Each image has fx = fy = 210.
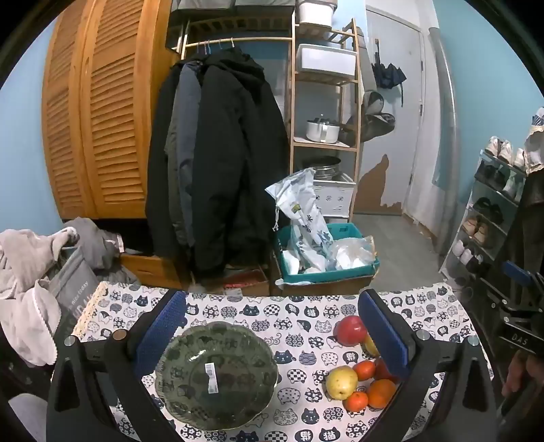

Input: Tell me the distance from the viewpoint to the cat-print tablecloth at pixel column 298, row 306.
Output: 19.4 inches
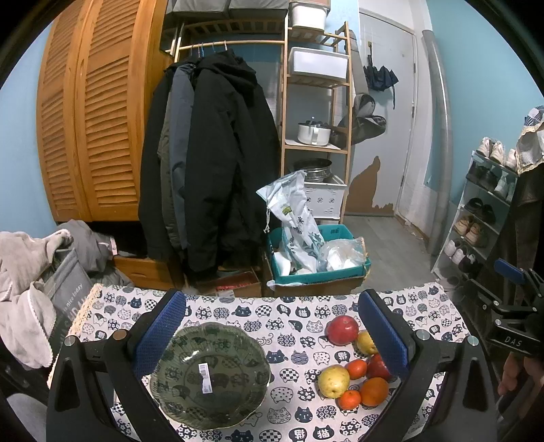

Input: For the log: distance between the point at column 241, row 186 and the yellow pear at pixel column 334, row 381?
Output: 23.8 inches
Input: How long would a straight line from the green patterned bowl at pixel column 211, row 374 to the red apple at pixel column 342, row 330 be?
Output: 11.8 inches
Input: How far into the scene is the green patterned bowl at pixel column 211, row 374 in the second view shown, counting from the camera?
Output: 13.7 inches
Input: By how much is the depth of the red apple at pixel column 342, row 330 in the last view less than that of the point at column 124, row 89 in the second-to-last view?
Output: 3.1 inches
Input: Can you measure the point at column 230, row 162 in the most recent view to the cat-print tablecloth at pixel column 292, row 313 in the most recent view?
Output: 18.6 inches
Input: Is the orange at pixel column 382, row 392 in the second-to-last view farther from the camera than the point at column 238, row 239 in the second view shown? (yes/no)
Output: No
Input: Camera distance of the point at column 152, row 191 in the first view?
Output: 24.5 inches
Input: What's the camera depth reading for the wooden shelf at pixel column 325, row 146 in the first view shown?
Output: 31.3 inches
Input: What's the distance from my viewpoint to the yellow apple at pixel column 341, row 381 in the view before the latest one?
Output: 11.1 inches
